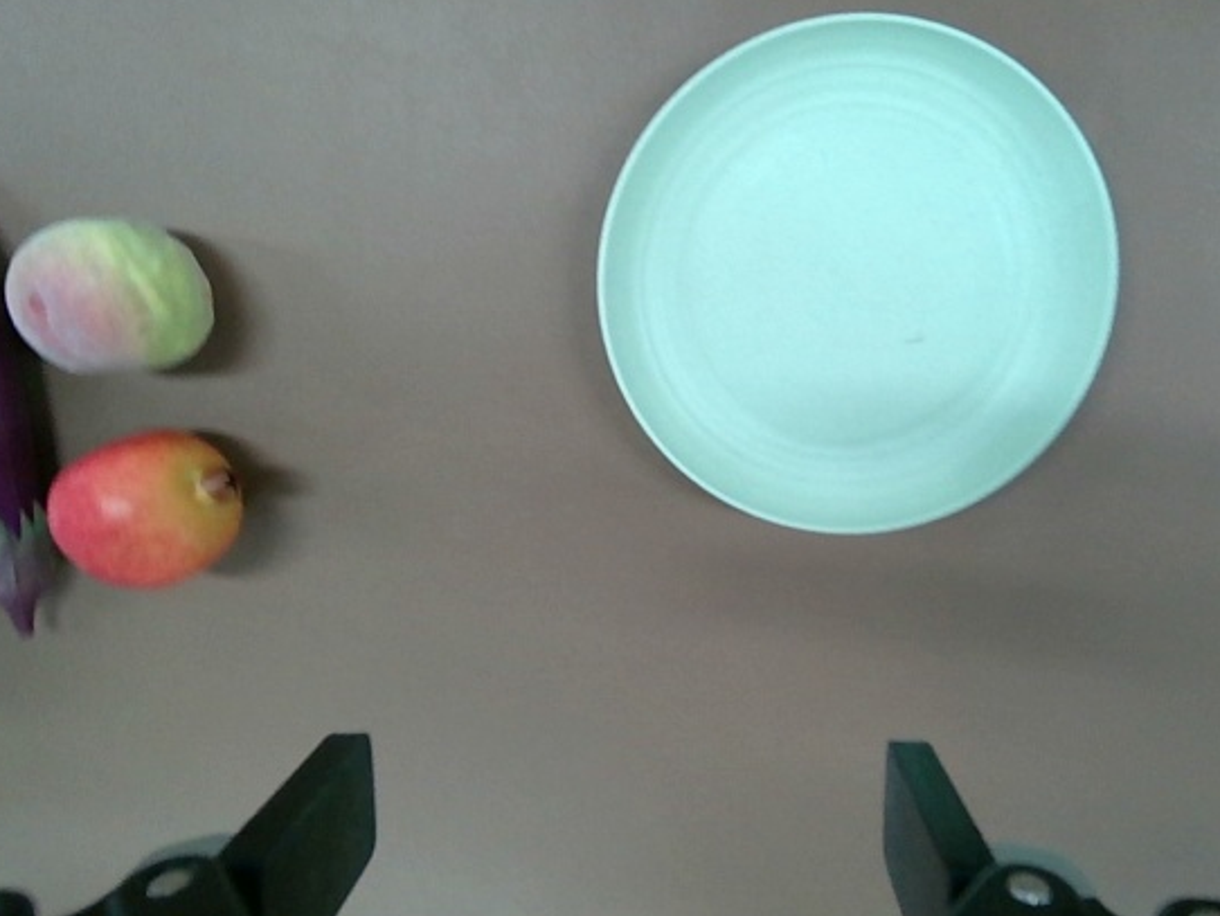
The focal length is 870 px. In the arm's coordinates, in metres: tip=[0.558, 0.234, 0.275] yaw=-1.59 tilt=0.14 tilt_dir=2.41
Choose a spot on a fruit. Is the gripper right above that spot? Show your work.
Fruit: at (106, 295)
Going straight down, the gripper lands at: (717, 442)
Gap right in the image: about -0.264 m
Gap up in the image: about 0.076 m
Image right, in the arm's axes = (cos(yaw), sin(yaw)) = (cos(-1.59), sin(-1.59)) = (-0.019, -1.000)
Image up, in the arm's axes = (-sin(yaw), cos(yaw)) = (1.000, -0.019)
Move = gap right * image right + gap up * image up = -0.264 * (-0.019, -1.000) + 0.076 * (1.000, -0.019) = (0.081, 0.263) m
Goal = tip + move = (0.558, 0.234) + (0.081, 0.263) = (0.639, 0.497) m
Distance to move = sqrt(0.081^2 + 0.263^2) = 0.275 m
Lined up (within 0.02 m)? 0.275 >= 0.02, so no
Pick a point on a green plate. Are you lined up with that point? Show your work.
Green plate: at (860, 250)
Going straight down, the gripper lands at: (717, 442)
Gap right in the image: about 0.066 m
Gap up in the image: about 0.089 m
Image right, in the arm's axes = (cos(yaw), sin(yaw)) = (cos(-1.59), sin(-1.59)) = (-0.019, -1.000)
Image up, in the arm's axes = (-sin(yaw), cos(yaw)) = (1.000, -0.019)
Move = gap right * image right + gap up * image up = 0.066 * (-0.019, -1.000) + 0.089 * (1.000, -0.019) = (0.088, -0.068) m
Goal = tip + move = (0.558, 0.234) + (0.088, -0.068) = (0.646, 0.166) m
Distance to move = sqrt(0.088^2 + (-0.068)^2) = 0.111 m
Lined up (within 0.02 m)? 0.111 >= 0.02, so no
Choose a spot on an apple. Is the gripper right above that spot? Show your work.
Apple: at (145, 509)
Going straight down, the gripper lands at: (717, 442)
Gap right in the image: about -0.260 m
Gap up in the image: about -0.021 m
Image right, in the arm's axes = (cos(yaw), sin(yaw)) = (cos(-1.59), sin(-1.59)) = (-0.019, -1.000)
Image up, in the arm's axes = (-sin(yaw), cos(yaw)) = (1.000, -0.019)
Move = gap right * image right + gap up * image up = -0.260 * (-0.019, -1.000) + (-0.021) * (1.000, -0.019) = (-0.016, 0.260) m
Goal = tip + move = (0.558, 0.234) + (-0.016, 0.260) = (0.542, 0.494) m
Distance to move = sqrt((-0.016)^2 + 0.260^2) = 0.260 m
Lined up (within 0.02 m)? 0.260 >= 0.02, so no
